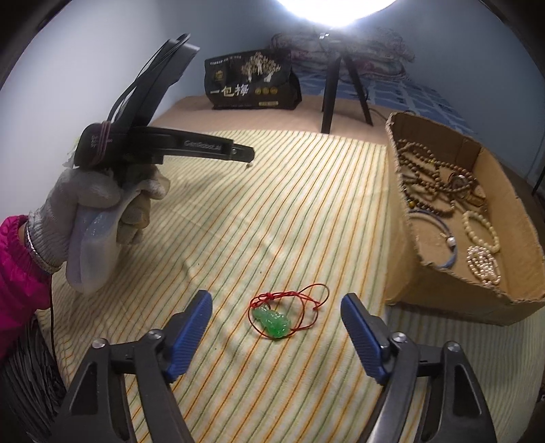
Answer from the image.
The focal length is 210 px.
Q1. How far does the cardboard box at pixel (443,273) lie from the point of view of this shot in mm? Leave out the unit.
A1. 79

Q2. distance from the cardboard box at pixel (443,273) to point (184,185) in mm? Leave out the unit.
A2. 288

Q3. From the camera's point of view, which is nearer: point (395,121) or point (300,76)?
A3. point (395,121)

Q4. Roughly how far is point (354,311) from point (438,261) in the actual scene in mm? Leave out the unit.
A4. 116

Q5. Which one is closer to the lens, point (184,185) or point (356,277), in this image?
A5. point (356,277)

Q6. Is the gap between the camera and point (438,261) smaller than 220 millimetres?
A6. Yes

